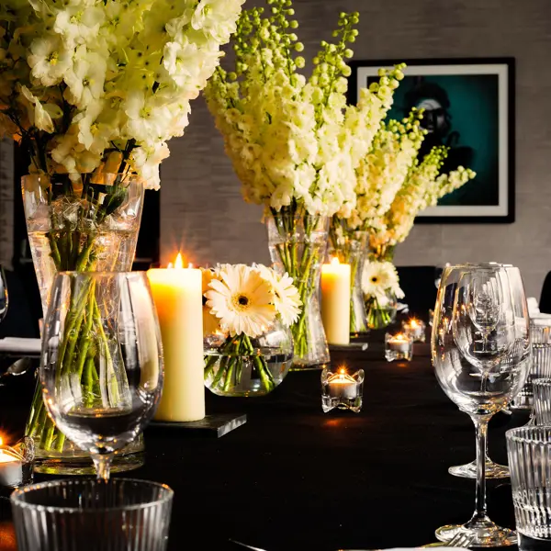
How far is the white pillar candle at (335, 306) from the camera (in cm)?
261.4
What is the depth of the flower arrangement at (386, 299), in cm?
358.9
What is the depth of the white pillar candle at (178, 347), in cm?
162.4
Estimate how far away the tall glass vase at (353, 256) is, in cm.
323.8
